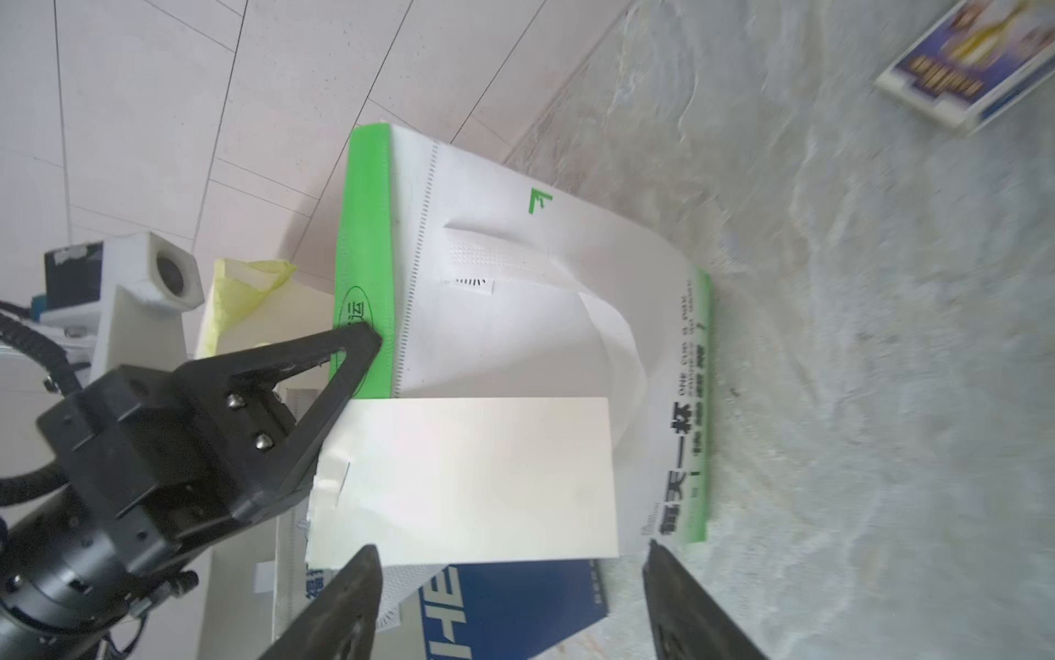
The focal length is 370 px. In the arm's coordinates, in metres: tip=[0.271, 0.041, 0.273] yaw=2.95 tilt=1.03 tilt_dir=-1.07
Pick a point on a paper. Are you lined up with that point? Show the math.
Paper: pixel (448, 479)
Spot straight below the gripper: (778, 495)
Error right in the image ≈ -0.081 m
Error up in the image ≈ 0.014 m
Image right, in the arm's axes = (cos(yaw), sin(yaw)) = (cos(2.95), sin(2.95)) = (-0.982, 0.190)
Image up, in the arm's axes = (-sin(yaw), cos(yaw)) = (-0.190, -0.982)
Move = error right × image right + error up × image up = -0.081 × (-0.982, 0.190) + 0.014 × (-0.190, -0.982) = (0.077, -0.029) m
New position = tip + move = (0.271, 0.041) + (0.077, -0.029) = (0.348, 0.012) m
Distance to move = √(0.077² + (-0.029)²) = 0.082 m
Lined up (within 0.02 m)? 0.082 ≥ 0.02, so no
